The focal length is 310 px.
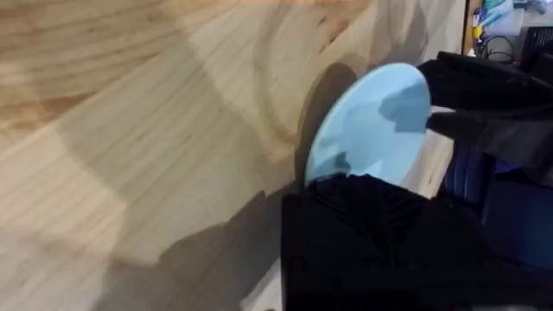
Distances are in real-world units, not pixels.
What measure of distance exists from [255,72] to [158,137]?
54 mm

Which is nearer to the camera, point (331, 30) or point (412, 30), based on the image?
point (331, 30)

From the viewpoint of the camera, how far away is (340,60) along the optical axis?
196 mm

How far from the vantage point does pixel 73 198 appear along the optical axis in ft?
0.30

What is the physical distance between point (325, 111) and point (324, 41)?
1.55 inches

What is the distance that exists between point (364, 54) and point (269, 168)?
0.12 meters

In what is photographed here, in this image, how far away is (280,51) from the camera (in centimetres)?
15.0

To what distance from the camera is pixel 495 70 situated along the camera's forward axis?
0.755ft

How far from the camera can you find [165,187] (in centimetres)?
11.4

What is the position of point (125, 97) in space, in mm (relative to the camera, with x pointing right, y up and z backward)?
(-45, 19, -96)

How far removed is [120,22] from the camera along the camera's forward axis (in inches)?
3.58

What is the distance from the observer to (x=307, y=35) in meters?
0.16

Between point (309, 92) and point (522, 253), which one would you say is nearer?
point (309, 92)

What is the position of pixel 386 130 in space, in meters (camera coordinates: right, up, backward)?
(0.072, 0.018, -0.200)

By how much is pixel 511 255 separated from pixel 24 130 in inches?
88.77

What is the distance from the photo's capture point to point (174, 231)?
0.397ft

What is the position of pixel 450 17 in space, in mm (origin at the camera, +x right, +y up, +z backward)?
(222, 178, -396)

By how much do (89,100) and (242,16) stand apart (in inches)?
2.69

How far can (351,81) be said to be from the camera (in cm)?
21.4

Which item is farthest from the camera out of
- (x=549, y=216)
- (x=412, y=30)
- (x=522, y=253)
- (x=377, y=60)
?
(x=522, y=253)

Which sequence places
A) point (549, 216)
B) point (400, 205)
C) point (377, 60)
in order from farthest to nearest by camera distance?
1. point (549, 216)
2. point (377, 60)
3. point (400, 205)

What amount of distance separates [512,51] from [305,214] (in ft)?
6.79

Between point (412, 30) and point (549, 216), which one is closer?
point (412, 30)
